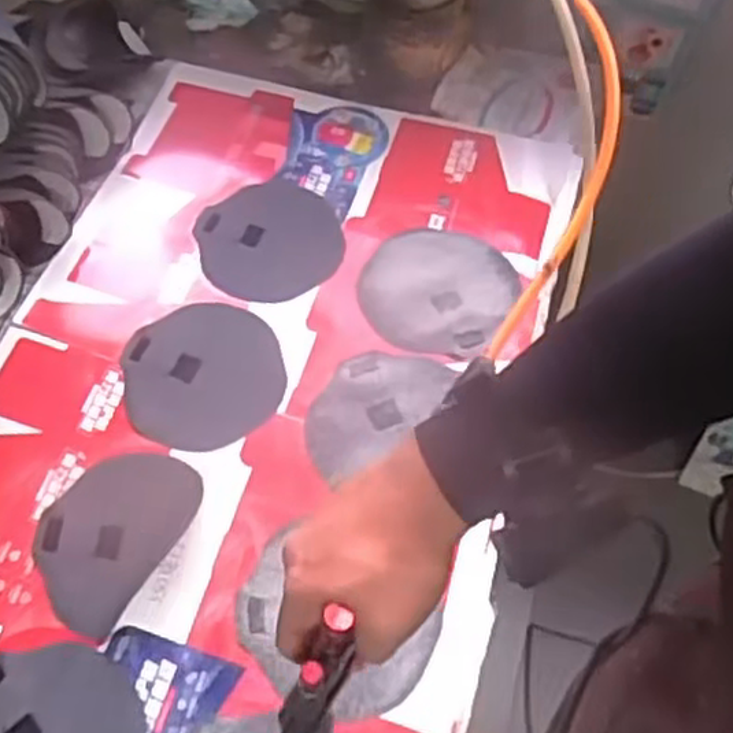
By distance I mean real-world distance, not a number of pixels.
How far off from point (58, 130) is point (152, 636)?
503 mm

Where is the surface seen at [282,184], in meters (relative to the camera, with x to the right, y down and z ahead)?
(-0.093, -0.199, 0.967)

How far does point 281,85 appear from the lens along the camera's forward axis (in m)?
1.059

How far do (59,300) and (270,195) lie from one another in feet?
0.814

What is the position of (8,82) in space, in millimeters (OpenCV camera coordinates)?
(-337, -266, 799)

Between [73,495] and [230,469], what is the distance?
0.134 metres

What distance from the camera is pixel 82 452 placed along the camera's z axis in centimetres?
78.6

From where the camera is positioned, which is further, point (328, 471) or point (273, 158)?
point (273, 158)

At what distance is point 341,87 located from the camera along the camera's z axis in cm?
106.4

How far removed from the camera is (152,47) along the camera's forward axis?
108.8cm

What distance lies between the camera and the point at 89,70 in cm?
97.9

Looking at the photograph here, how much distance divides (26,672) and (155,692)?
0.099 meters

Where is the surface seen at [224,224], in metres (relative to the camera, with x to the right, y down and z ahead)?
(-0.150, -0.150, 0.927)

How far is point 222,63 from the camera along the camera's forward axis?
1.080 meters

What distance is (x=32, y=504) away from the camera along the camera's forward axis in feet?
2.513

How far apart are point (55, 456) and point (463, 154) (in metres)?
0.537

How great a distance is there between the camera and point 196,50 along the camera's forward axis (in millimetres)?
1089

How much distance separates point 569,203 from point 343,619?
608 mm

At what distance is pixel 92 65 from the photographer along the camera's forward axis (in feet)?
3.222
